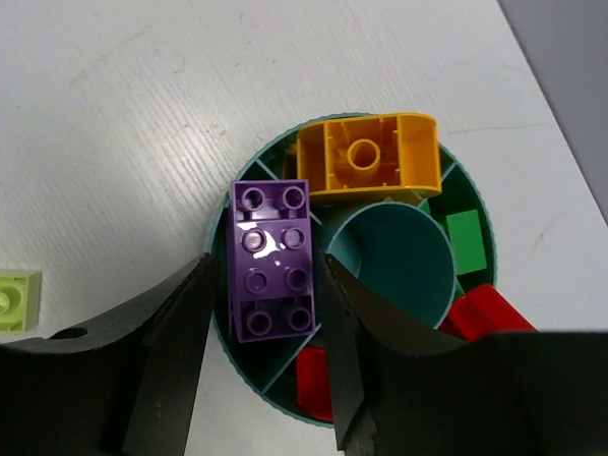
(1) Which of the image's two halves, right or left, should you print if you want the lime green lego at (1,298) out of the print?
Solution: Right
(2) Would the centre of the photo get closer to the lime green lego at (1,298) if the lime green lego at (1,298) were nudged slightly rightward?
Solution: Yes
